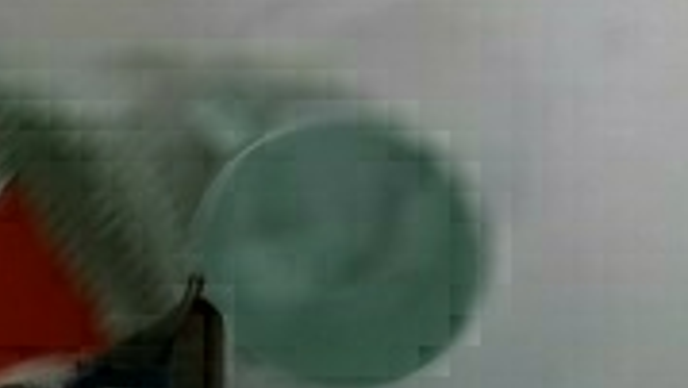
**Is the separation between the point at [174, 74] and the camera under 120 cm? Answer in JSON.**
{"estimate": true}

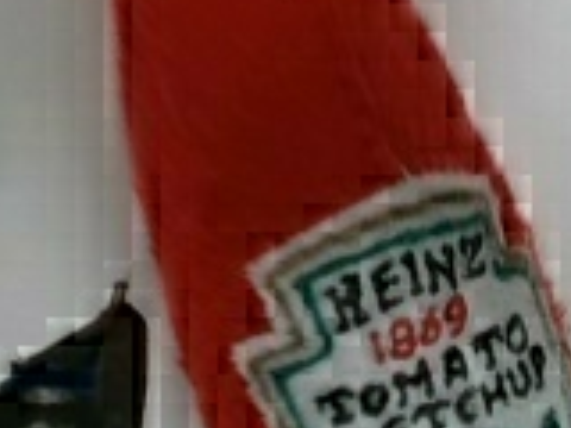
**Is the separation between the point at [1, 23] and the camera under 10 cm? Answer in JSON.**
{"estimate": false}

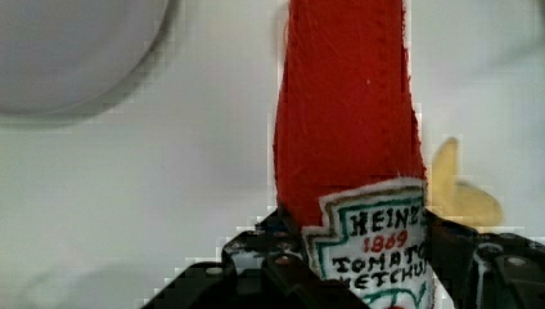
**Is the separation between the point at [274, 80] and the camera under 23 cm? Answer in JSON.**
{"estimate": false}

